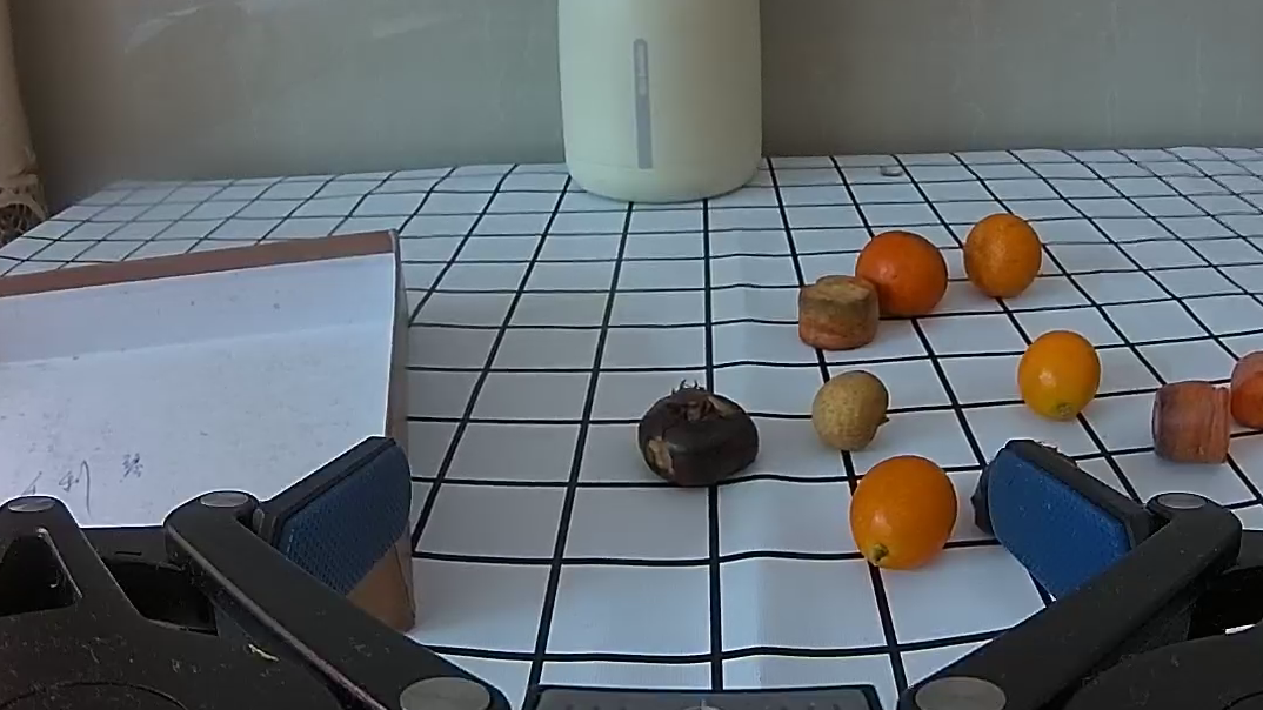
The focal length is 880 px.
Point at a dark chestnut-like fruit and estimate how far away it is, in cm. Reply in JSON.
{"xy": [694, 439], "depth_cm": 28.2}
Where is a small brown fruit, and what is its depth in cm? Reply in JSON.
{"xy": [851, 407], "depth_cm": 29.3}
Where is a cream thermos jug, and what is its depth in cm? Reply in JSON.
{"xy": [661, 51], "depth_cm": 52.3}
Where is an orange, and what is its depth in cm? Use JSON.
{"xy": [903, 508], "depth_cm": 23.4}
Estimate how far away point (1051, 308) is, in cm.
40.2
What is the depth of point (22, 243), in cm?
50.9
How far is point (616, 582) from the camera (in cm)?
24.2
